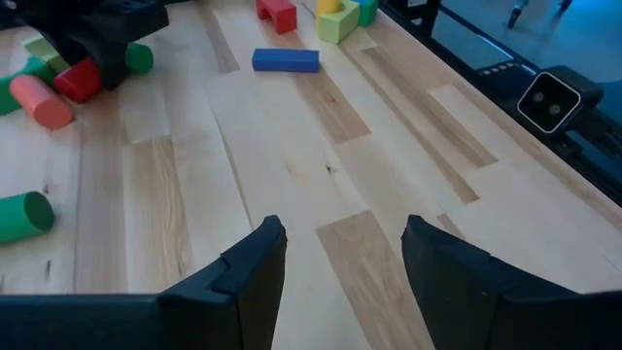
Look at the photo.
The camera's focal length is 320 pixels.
Suppose a robot must pull the orange block at pixel <35, 96>, not push it, so it ends up further off-centre in the image. Which side of the orange block at pixel <35, 96> should the gripper hold, right or left?
=> Left
For a grab at the centre of this view, which way should the robot correct to get the green bar block at pixel <26, 214>, left or right?
=> Left
Fill the blank with right or left so the sentence is incorrect for the camera view: 'The gripper is not to the ___ of the green bar block at pixel <26, 214>.'
=> Right
If the orange block at pixel <35, 96> were dragged vertically to the bottom of the photo, would the bottom-left quarter contain it?
=> Yes
